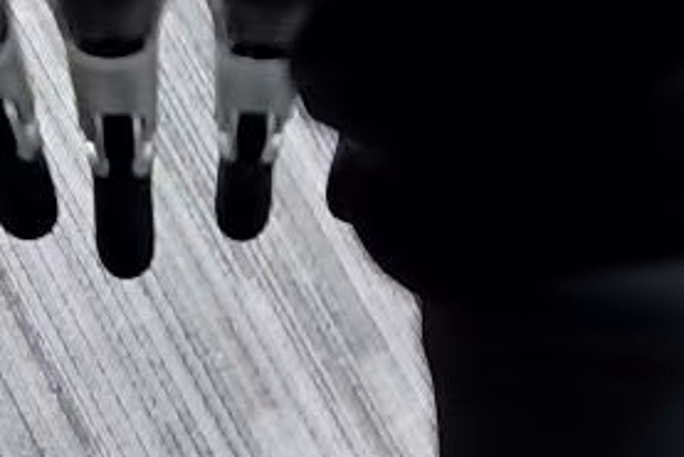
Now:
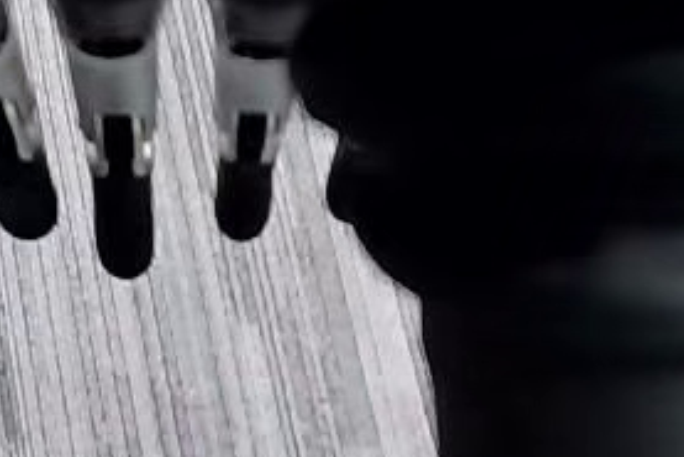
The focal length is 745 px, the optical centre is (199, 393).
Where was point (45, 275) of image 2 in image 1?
[63, 294]
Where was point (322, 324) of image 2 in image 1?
[308, 258]
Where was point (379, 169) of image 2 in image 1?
on the gripper
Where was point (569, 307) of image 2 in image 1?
on the gripper
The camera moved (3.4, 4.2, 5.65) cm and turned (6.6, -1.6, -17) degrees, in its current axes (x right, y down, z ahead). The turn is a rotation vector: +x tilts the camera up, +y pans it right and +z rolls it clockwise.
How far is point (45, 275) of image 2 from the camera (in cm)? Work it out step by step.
Same point in image 1: (63, 294)
Lens distortion: small
Corrected for the turn = (63, 294) rotated by (-6.6, 1.6, 17) degrees = (107, 348)
Parallax in y = 348 - 275 = 73 px
Pixels from centre = 348 - 393 = -45 px
Depth = (focal length · move down - pixels from centre · move ahead) / parallax = (745 · 4.2 - (-45) · 5.65) / 73 = (3129 - (-254.25)) / 73 = 3383.25 / 73 = 46.3 cm
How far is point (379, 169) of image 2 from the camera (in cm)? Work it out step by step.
Same point in image 1: it moves with the camera, so can't triangulate
Depth by eye ≈ 5.5 cm
